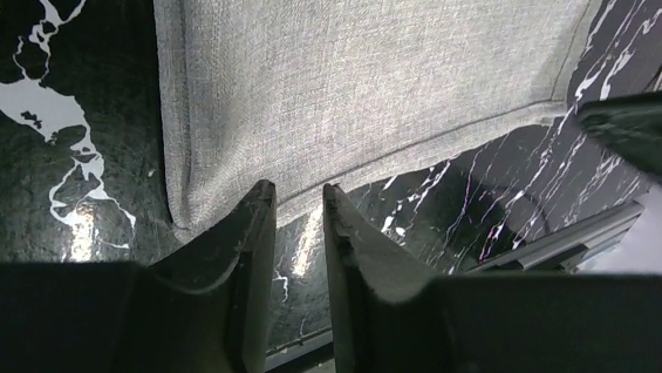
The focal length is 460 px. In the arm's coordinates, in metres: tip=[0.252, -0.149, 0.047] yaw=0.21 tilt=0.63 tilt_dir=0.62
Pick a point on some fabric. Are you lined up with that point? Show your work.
Fabric: at (372, 11)
Where the gripper would land if lowered straight down: (247, 134)
Error right in the image ≈ 0.053 m
Error up in the image ≈ 0.040 m
Image right, in the arm's axes = (cos(yaw), sin(yaw)) = (cos(0.21), sin(0.21)) = (0.978, 0.208)
Image up, in the arm's axes = (-sin(yaw), cos(yaw)) = (-0.208, 0.978)
Move = error right × image right + error up × image up = 0.053 × (0.978, 0.208) + 0.040 × (-0.208, 0.978) = (0.044, 0.050) m
Goal = tip + move = (0.252, -0.149) + (0.044, 0.050) = (0.296, -0.099) m
Distance to move = √(0.044² + 0.050²) = 0.067 m
Lined up (within 0.02 m)? 0.067 ≥ 0.02, so no
